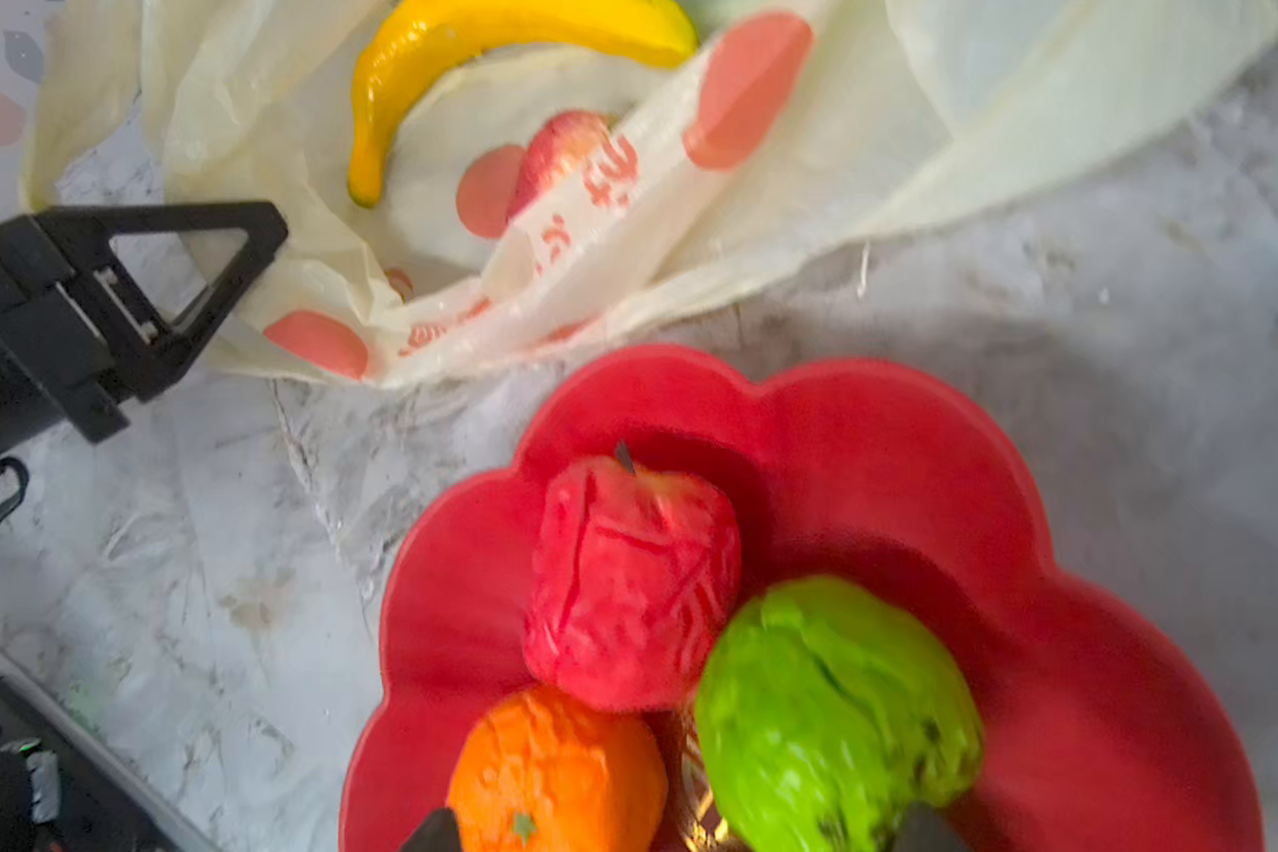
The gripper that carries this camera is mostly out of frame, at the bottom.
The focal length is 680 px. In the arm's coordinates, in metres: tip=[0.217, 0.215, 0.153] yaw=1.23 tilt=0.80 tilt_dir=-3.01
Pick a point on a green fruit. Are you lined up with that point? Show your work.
Green fruit: pixel (838, 725)
Going straight down, the gripper lands at: (809, 761)
Offset right in the image: about 0.007 m
Offset up in the image: about 0.008 m
Image right, in the arm's axes = (cos(yaw), sin(yaw)) = (cos(1.23), sin(1.23)) = (0.334, 0.942)
Image up, in the arm's axes = (-sin(yaw), cos(yaw)) = (-0.942, 0.334)
Move = offset right * image right + offset up * image up = 0.007 * (0.334, 0.942) + 0.008 * (-0.942, 0.334) = (-0.005, 0.009) m
New position = tip + move = (0.217, 0.215) + (-0.005, 0.009) = (0.212, 0.224) m
Length of the move = sqrt((-0.005)^2 + 0.009^2) = 0.010 m
Lined up (within 0.02 m)? 0.010 < 0.02, so yes
